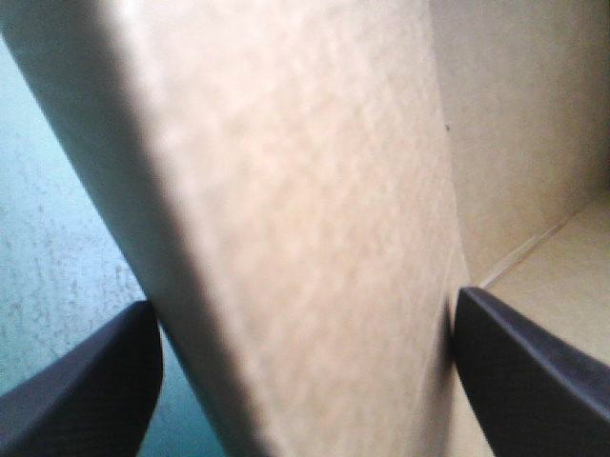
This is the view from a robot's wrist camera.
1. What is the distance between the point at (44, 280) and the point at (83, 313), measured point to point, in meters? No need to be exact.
0.04 m
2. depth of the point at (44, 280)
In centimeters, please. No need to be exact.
36 cm
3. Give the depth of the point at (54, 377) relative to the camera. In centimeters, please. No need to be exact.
8 cm
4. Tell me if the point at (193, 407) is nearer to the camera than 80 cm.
Yes
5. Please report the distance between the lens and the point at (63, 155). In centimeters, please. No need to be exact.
42 cm
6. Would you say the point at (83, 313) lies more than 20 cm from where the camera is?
Yes
